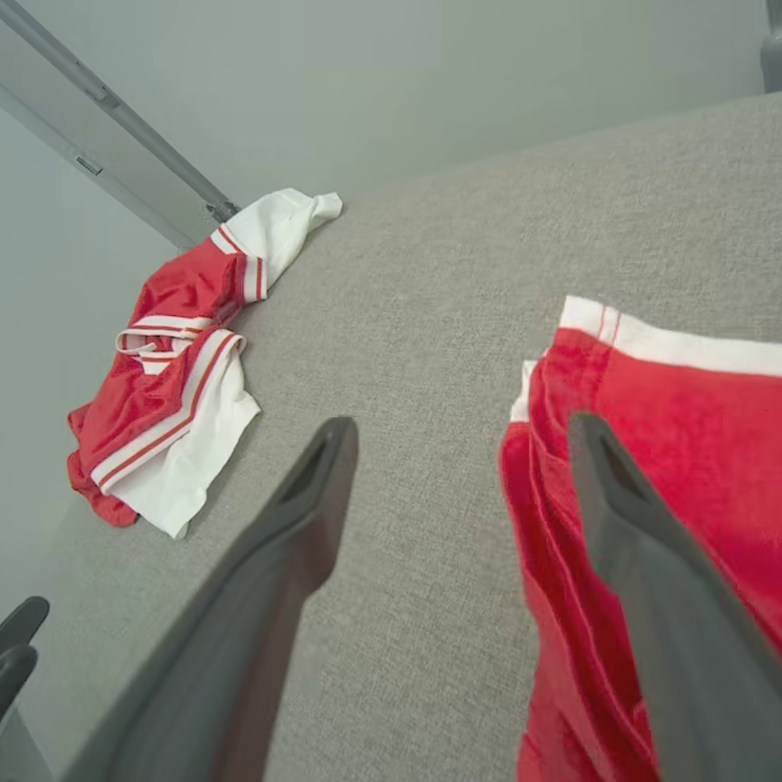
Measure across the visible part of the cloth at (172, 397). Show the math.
Real span ≈ 33.2 cm
Endpoints: (104, 518), (291, 190)
Apparent span = sqrt((291 - 104)^2 + (518 - 190)^2) = 378 px
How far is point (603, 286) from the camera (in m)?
0.25
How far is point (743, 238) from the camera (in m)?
0.22
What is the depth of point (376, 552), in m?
0.24
